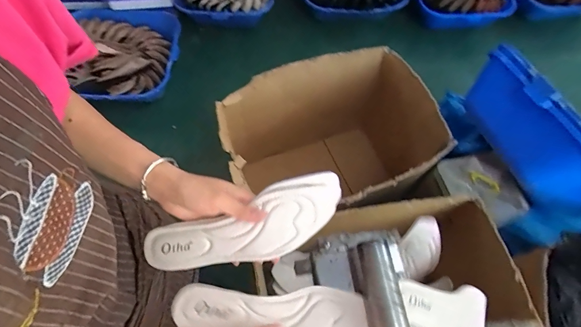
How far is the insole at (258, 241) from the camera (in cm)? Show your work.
Opposite edges: (147, 262), (341, 190)
Real size ≈ 23.6 cm
Size in the image = √((341 − 147)² + (262 − 190)²) = 207 px
Focal length ≈ 330 px
Distance from the camera = focal length × real size ÷ size in the image = 330 × 23.6 ÷ 207 = 37.6 cm
